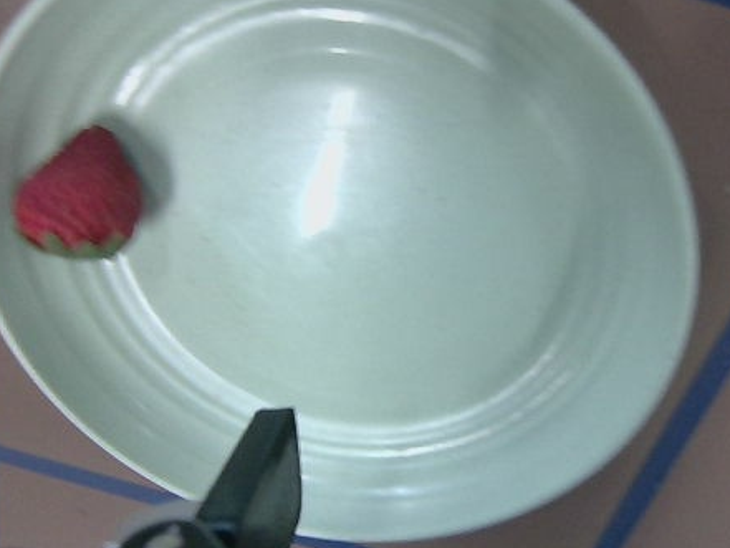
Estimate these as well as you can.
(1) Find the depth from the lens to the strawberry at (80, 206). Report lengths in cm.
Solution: 19.6 centimeters
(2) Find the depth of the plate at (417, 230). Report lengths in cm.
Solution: 21.6 centimeters
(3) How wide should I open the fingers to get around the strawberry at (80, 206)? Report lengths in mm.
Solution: 32 millimeters
